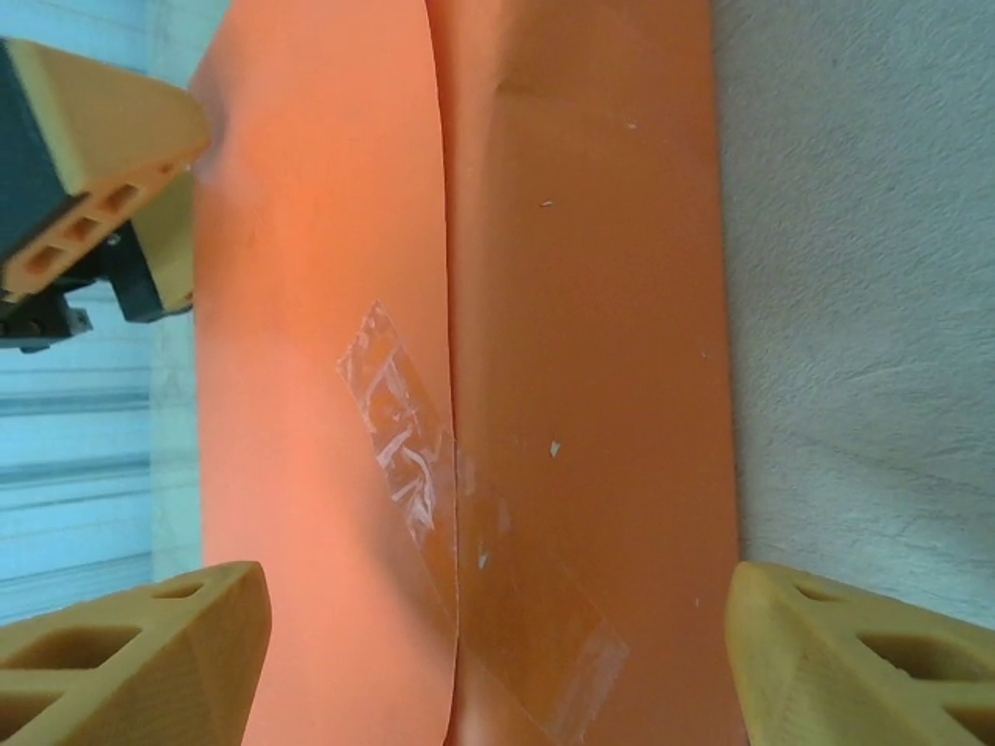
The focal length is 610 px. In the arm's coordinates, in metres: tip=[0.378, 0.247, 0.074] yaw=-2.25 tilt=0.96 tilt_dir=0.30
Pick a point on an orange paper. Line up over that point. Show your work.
Orange paper: pixel (576, 311)
Going straight down, the gripper lands at: (498, 590)
Error right in the picture ≈ 0.005 m
Error up in the picture ≈ 0.044 m
Picture right, in the arm's axes = (cos(yaw), sin(yaw)) = (cos(-2.25), sin(-2.25)) = (-0.628, -0.778)
Picture up, in the arm's axes = (-sin(yaw), cos(yaw)) = (0.778, -0.628)
Move = error right × picture right + error up × picture up = 0.005 × (-0.628, -0.778) + 0.044 × (0.778, -0.628) = (0.031, -0.032) m
Goal = tip + move = (0.378, 0.247) + (0.031, -0.032) = (0.409, 0.215) m
Length of the move = √(0.031² + (-0.032)²) = 0.045 m
Already lined up (within 0.02 m)? 0.045 ≥ 0.02, so no
